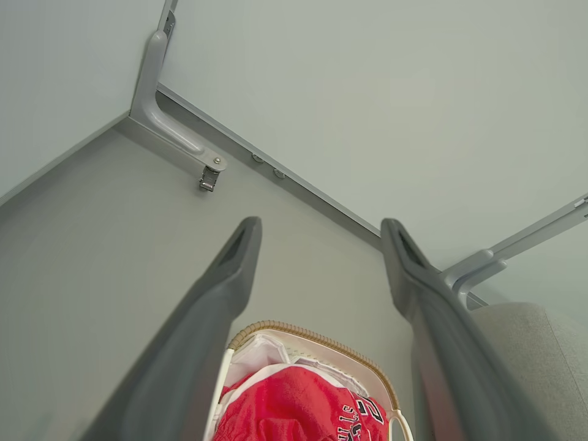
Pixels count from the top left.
Q1. i need the depth for the clothing at (288, 403)
A: 178 millimetres
B: 838 millimetres
C: 386 millimetres
D: 82 millimetres
A1. C

Q2. Estimate depth: the spot at pixel (233, 35).
A: 268 millimetres
B: 576 millimetres
A2. B

Q3. At what distance from the camera does the spot at pixel (305, 236) appear?
A: 782 millimetres
B: 431 millimetres
C: 238 millimetres
D: 1418 millimetres
A3. A

Q4. Which one is deeper in the image, the spot at pixel (526, 78) or the spot at pixel (348, 326)?
A: the spot at pixel (526, 78)
B: the spot at pixel (348, 326)
A4. B

Q5. Which is further off, the spot at pixel (29, 32) or the spot at pixel (468, 295)?
A: the spot at pixel (29, 32)
B: the spot at pixel (468, 295)
A5. B

